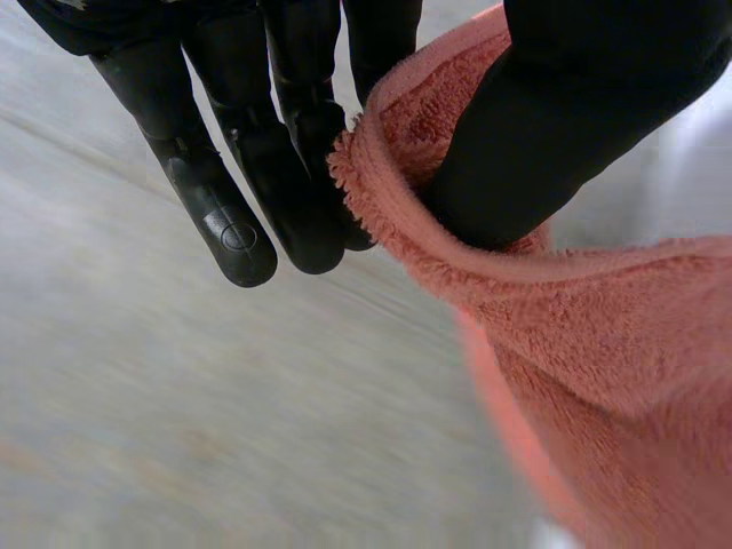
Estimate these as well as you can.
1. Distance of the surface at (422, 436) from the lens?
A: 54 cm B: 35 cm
A
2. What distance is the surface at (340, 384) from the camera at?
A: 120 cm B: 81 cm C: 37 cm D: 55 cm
D
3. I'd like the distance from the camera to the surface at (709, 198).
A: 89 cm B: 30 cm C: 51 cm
C
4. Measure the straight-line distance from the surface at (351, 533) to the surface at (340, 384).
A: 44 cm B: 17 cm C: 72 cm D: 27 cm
B
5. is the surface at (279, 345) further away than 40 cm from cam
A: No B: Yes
B
